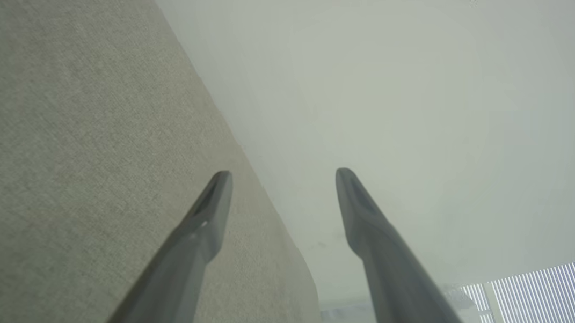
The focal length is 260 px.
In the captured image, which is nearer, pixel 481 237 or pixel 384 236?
pixel 384 236

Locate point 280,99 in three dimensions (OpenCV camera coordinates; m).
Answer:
(-0.017, -0.150, 0.632)

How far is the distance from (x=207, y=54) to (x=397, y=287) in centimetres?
60.5

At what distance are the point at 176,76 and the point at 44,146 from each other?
20.2cm

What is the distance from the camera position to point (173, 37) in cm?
36.5

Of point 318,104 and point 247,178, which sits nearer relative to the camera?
point 247,178

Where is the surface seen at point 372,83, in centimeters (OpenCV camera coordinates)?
(20.3, -18.6, 61.7)

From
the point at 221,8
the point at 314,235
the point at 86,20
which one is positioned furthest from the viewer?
the point at 314,235

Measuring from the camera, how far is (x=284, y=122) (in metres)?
0.667

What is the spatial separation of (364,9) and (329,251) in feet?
2.619

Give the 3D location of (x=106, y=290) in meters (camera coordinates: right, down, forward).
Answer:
(-0.116, 0.083, 0.169)

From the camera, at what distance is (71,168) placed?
0.169m

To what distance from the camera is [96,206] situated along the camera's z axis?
0.177m

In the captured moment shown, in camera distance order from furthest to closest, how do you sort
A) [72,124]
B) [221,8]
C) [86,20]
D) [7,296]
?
[221,8], [86,20], [72,124], [7,296]

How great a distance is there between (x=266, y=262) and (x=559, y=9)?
2.690 feet

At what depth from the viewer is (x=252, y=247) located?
0.381m

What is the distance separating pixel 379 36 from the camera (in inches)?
21.93

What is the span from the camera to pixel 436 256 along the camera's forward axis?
1.038 metres

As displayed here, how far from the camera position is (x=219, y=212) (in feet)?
0.282

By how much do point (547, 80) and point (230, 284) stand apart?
876mm

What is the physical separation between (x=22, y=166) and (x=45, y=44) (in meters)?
0.090

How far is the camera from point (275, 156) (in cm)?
73.1
